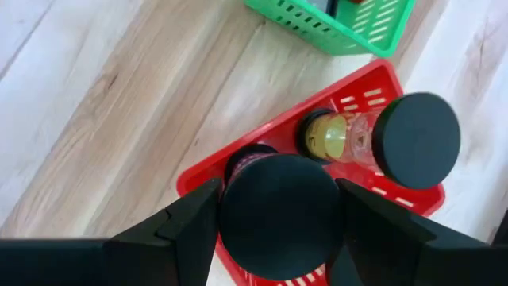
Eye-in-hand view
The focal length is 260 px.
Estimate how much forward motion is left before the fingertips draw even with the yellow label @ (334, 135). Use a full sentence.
Looking down the gripper's axis, the fingertips are behind the yellow label @ (334, 135) by 6 cm.

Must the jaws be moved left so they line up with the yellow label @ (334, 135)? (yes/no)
No.

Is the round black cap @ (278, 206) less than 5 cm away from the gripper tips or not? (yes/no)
Yes.

